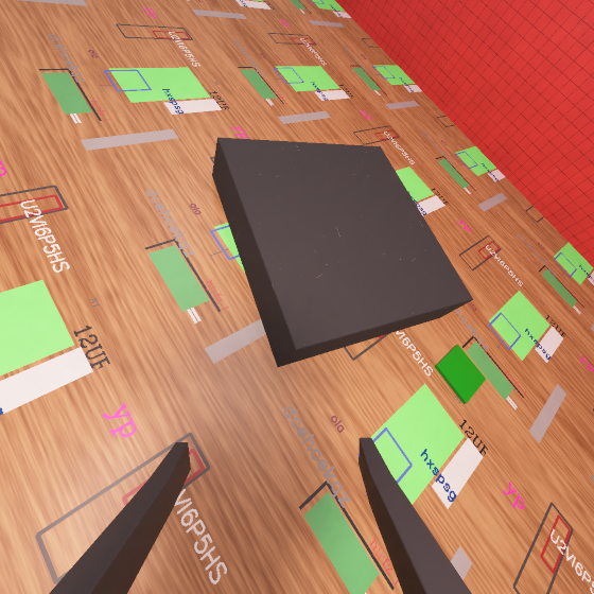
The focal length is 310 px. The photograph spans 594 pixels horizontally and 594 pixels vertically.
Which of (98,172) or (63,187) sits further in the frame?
(98,172)

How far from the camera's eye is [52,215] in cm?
29.6

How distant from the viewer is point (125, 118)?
1.252 ft

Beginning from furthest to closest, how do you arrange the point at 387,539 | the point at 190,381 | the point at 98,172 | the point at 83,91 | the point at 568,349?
1. the point at 568,349
2. the point at 83,91
3. the point at 98,172
4. the point at 190,381
5. the point at 387,539

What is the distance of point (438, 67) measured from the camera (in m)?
0.68

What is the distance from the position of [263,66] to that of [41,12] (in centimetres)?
30.9

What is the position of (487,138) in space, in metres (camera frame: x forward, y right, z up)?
(0.665, 0.406, 0.338)

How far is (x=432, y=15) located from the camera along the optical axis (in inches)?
25.74

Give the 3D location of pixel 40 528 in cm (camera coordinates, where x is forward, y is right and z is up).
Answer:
(20.1, -16.5, -14.9)

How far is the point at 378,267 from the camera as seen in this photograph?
1.091 ft

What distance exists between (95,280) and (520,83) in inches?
30.82

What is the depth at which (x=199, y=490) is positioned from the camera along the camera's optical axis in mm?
238

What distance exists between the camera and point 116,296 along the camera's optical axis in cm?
28.2

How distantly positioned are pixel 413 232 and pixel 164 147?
320 millimetres

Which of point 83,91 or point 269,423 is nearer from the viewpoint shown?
point 269,423

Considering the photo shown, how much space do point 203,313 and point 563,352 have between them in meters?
0.52

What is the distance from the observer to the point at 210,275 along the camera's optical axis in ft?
1.06
